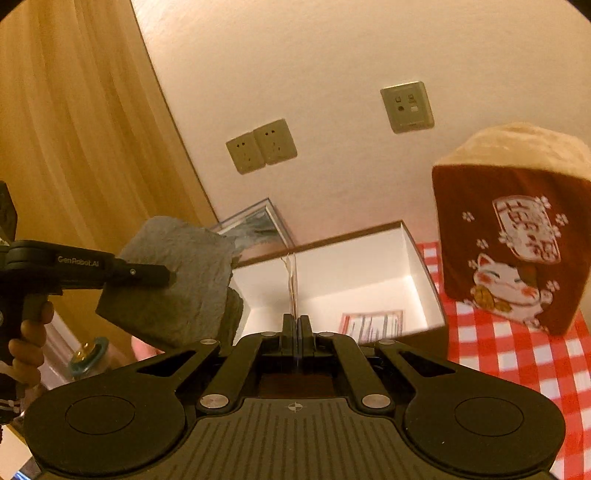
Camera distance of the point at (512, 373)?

9.6 in from the camera.

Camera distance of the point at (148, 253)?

10.4 in from the camera.

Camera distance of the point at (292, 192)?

25.2 in from the camera.

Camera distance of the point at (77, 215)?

16.6 in from the camera.

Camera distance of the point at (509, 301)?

11.5 in from the camera.

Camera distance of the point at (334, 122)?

20.0 in from the camera.

